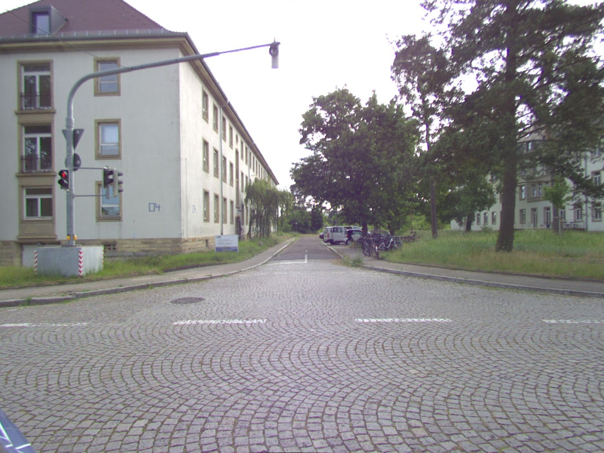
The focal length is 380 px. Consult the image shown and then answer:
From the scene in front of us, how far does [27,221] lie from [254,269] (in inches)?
592

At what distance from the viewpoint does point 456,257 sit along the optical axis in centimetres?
1492

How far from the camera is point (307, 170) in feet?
97.8

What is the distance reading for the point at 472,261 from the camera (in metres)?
13.9

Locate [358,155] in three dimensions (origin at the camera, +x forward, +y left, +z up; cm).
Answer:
(2958, -441, 542)

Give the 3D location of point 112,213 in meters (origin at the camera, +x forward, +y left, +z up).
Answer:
(24.07, 12.29, 0.83)

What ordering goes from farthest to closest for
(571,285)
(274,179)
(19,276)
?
(274,179), (19,276), (571,285)

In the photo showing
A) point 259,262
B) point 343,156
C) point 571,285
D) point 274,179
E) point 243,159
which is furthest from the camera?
point 274,179

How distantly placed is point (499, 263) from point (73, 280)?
44.2ft

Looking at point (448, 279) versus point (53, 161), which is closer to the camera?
point (448, 279)

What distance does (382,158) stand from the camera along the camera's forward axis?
28.4 meters

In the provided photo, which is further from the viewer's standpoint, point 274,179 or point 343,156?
point 274,179

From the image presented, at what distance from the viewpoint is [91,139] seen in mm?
21121

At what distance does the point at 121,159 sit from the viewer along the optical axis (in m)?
21.1

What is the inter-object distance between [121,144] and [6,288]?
12950 mm

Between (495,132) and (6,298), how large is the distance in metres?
15.6

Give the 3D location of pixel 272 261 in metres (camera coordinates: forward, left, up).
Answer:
(19.54, 1.55, -1.75)

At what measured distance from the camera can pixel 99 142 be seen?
21.3 m

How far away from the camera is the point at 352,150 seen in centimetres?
2689

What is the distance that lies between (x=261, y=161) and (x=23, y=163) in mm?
37515

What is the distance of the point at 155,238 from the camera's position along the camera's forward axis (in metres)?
21.0

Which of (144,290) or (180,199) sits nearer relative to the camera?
(144,290)

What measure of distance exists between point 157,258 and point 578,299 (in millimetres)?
17368
